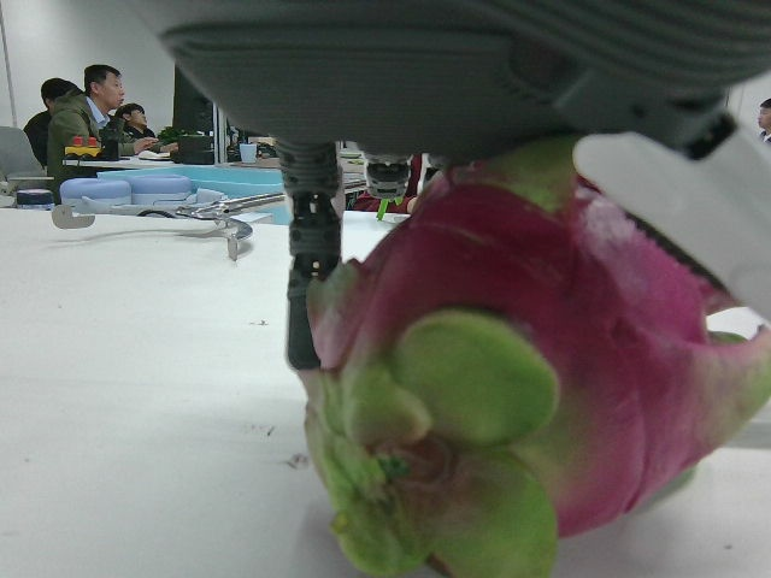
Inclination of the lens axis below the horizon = 17 degrees
